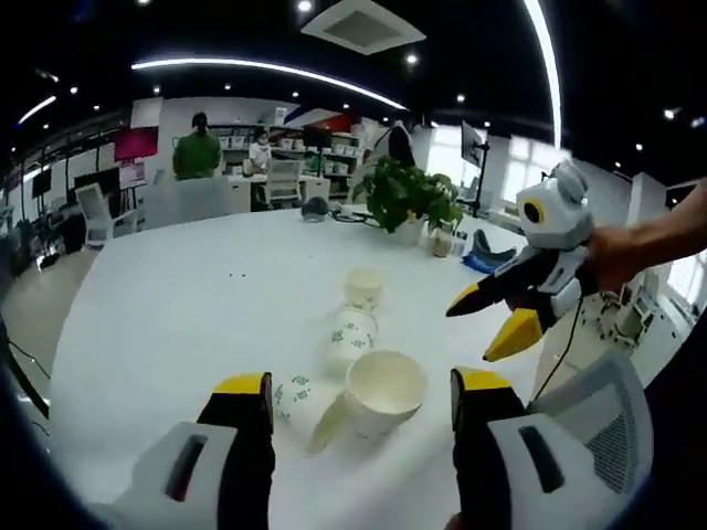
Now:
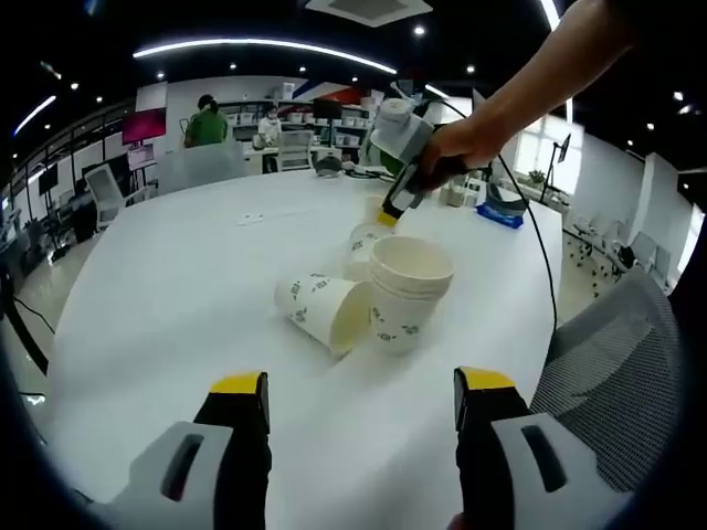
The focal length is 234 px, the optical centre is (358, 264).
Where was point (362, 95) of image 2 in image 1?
[353, 122]
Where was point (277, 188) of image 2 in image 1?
[265, 231]
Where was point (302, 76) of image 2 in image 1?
[294, 101]
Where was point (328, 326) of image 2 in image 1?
[309, 434]
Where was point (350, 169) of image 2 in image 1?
[337, 210]
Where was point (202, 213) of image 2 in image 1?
[186, 263]
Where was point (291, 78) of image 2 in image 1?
[283, 103]
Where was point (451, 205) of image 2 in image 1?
[437, 256]
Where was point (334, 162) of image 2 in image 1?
[320, 206]
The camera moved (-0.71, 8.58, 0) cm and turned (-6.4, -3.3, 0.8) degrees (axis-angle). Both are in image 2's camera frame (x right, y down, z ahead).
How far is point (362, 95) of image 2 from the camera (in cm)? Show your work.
Match in image 1: (353, 122)
Lens distortion: too large to triangulate
Depth by eye ≈ 500.3 cm
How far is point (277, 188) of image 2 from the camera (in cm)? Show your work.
Match in image 1: (265, 231)
Lens distortion: too large to triangulate
Depth by eye ≈ 76.7 cm
